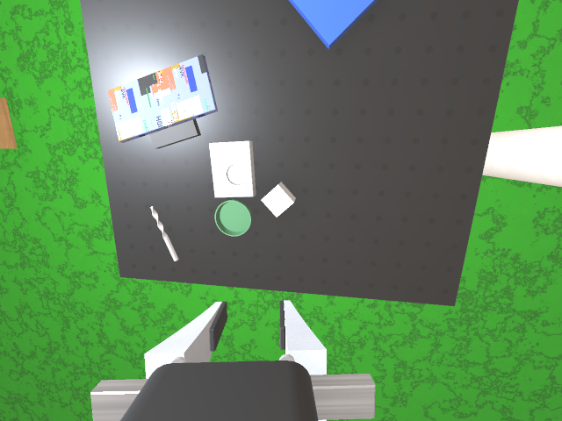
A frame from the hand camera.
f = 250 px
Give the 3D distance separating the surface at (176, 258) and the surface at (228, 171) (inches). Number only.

7.2

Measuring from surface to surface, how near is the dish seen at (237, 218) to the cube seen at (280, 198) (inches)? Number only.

1.2

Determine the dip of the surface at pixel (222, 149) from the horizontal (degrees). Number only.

0

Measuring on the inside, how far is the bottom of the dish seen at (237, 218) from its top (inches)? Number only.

0.5

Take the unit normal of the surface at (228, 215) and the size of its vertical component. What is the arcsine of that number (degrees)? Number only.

90

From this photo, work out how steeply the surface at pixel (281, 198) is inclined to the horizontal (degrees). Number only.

1

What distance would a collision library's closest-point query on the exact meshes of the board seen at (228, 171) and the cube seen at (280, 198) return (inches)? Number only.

0.6

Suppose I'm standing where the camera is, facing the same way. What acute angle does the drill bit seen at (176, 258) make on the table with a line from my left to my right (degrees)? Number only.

70

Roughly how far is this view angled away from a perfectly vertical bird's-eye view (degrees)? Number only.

15

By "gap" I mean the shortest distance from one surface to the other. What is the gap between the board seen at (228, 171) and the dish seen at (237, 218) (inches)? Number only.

0.2

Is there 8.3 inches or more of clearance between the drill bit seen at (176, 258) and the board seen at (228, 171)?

no

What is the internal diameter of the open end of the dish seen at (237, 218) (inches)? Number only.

2.1

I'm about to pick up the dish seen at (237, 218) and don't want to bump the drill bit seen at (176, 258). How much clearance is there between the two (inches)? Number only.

3.8

